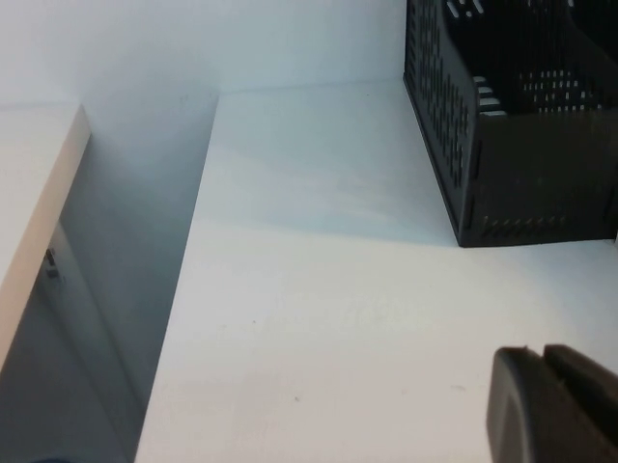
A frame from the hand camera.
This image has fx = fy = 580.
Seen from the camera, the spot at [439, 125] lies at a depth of 46 centimeters.
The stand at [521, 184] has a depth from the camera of 38 centimeters.
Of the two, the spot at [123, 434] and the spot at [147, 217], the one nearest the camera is the spot at [147, 217].
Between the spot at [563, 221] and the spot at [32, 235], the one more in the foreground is the spot at [563, 221].
